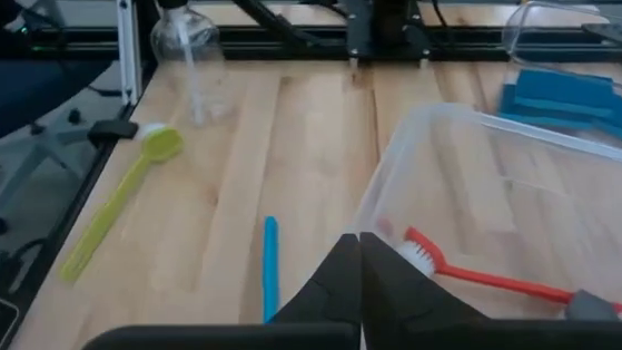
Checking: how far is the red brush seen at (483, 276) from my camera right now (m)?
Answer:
Around 0.312 m.
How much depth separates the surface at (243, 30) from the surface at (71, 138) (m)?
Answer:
Around 0.882 m.
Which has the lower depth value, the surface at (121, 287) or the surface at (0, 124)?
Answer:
The surface at (121, 287).
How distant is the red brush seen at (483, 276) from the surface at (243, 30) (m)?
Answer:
Around 0.506 m.
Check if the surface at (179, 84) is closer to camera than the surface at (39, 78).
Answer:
Yes.
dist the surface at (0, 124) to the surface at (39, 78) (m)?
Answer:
Around 0.170 m.
